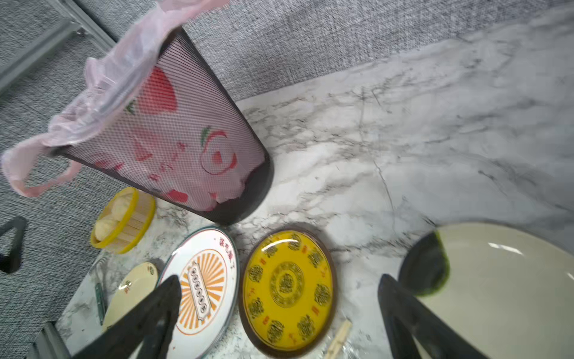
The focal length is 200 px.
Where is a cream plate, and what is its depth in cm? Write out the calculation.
Pixel: (138, 283)
Edges: (106, 312), (155, 268)
Size in pixels = sqrt((155 - 106)^2 + (312 - 268)^2) = 66 px
Physical size ≈ 14.0 cm
Depth = focal length * physical size / size in pixels = 200 * 14.0 / 66 = 42.4 cm
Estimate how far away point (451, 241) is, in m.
0.220
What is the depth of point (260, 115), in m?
0.565
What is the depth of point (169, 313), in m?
0.088
